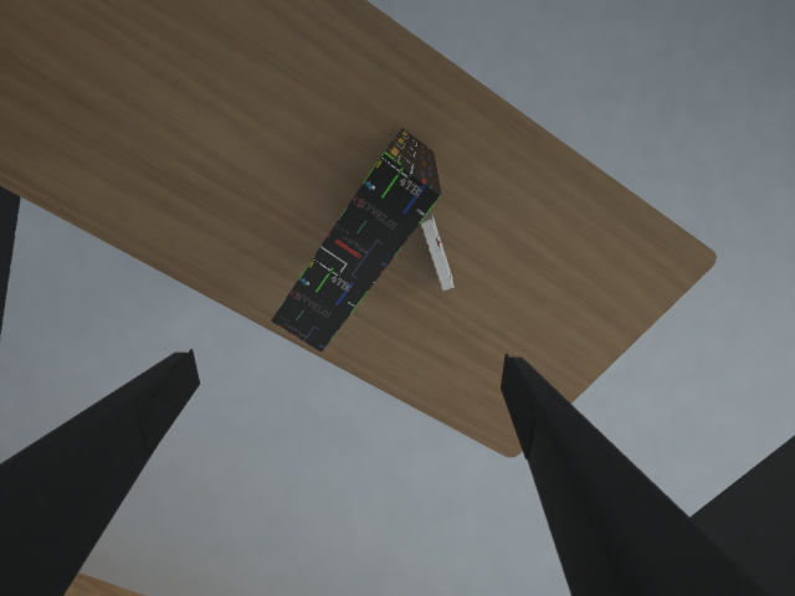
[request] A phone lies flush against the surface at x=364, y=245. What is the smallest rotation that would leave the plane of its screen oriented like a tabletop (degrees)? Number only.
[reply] 0
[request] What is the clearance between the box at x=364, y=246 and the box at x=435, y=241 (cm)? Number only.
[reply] 2.1
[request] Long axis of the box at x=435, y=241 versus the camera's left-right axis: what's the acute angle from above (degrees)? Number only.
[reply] 71
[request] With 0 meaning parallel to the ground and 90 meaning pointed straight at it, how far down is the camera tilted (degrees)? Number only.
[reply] 65
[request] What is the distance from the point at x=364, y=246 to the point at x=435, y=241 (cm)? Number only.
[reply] 14.7
